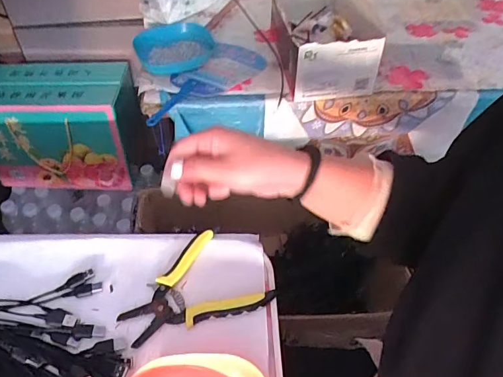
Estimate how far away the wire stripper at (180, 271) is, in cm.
46.2
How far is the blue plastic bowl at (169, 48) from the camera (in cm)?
75.1
